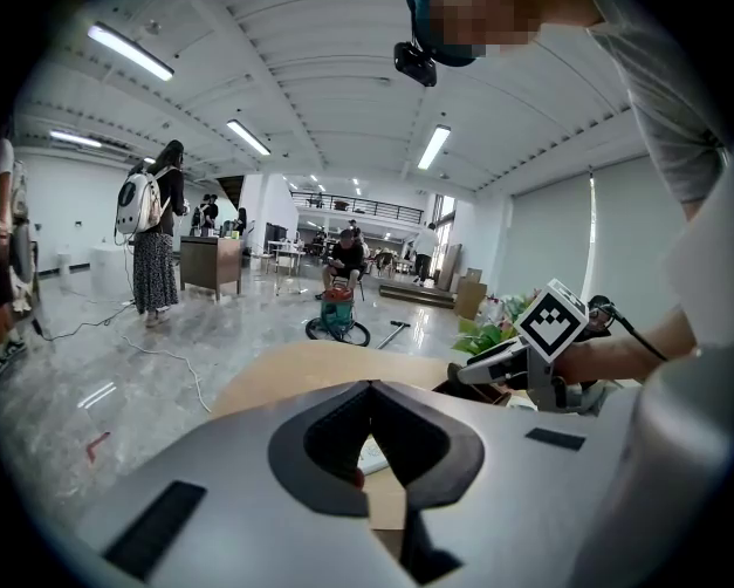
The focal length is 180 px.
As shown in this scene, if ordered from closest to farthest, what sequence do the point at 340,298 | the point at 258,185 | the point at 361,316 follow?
the point at 340,298 < the point at 361,316 < the point at 258,185

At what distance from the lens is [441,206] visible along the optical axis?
188.00 inches

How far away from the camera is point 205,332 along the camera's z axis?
1.150 meters

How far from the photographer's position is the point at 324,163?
11.924 ft

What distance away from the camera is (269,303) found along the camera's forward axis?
2086 millimetres

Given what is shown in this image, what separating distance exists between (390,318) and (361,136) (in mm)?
3168

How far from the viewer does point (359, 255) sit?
8.284 ft

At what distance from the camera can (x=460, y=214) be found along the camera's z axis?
444.2cm

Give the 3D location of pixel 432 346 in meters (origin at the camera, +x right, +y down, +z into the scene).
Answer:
(0.701, 0.559, 1.791)

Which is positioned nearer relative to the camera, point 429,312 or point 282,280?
point 429,312

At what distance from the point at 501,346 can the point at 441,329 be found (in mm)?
2296

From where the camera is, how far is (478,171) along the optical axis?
2795 mm

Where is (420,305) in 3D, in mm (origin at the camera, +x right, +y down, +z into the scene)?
(1118, 231, 3585)

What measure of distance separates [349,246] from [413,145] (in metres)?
2.067

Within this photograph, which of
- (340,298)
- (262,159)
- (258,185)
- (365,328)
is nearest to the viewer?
(340,298)

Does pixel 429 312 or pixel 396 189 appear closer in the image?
pixel 429 312

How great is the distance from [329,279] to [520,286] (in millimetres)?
3241

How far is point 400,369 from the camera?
1.676ft

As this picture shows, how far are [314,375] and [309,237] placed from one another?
5.778 metres

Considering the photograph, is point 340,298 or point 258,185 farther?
point 258,185

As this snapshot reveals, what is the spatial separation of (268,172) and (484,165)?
16.177 feet

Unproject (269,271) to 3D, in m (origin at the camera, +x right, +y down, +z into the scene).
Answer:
(-2.509, -0.594, 4.230)

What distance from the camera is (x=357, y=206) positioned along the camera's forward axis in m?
4.897
